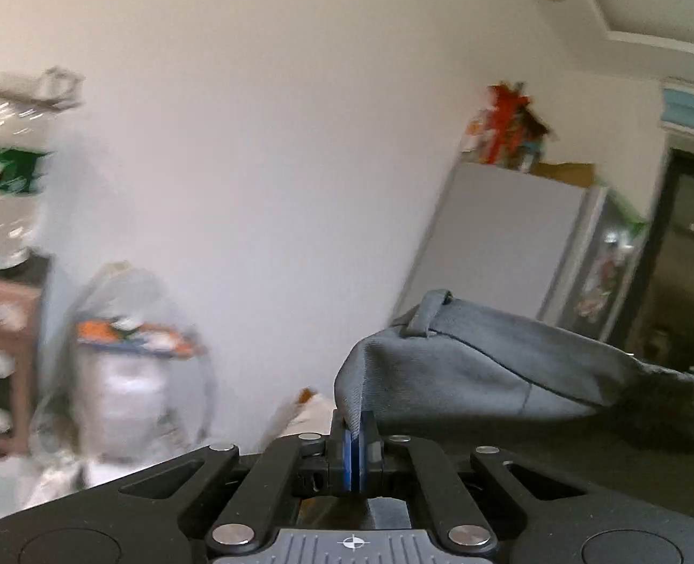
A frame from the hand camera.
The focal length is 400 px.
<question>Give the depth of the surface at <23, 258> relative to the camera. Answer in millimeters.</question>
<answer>598 millimeters.</answer>
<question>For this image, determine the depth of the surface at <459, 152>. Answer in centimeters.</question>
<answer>134.8 centimeters or so.</answer>
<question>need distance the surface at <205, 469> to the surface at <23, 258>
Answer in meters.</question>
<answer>Just about 0.804 meters.</answer>
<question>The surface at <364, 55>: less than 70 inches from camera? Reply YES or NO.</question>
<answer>YES.</answer>
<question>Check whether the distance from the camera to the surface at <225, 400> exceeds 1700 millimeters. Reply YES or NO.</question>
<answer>NO.</answer>
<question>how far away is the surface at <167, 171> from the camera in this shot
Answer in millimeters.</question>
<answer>The depth is 842 millimeters.</answer>
